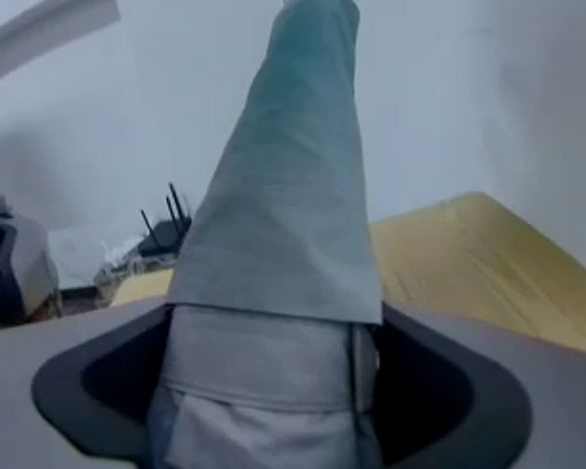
Relative to the camera, is the surface at (52,12) farther off than the surface at (416,142)? Format: JSON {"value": true}
From the camera, how far is the surface at (391,140) (centimetres)? Format: JSON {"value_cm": 69.6}
Quick one: the surface at (79,58) or the surface at (75,196), which is farther out from the camera? Format: JSON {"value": "surface at (75,196)"}
Find the depth of the surface at (437,198). Answer in centimetres. Format: JSON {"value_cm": 58.1}
In three-dimensional space, how far apart are the surface at (416,142) and the surface at (437,198) (centimetres)? Format: JSON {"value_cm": 12.8}
What's the camera depth reading for the surface at (167,194) (centimetres)? Format: JSON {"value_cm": 127.4}
Straight-line distance, the surface at (167,194) to the surface at (75,196) (centimetres)? Format: JSON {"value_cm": 51.4}
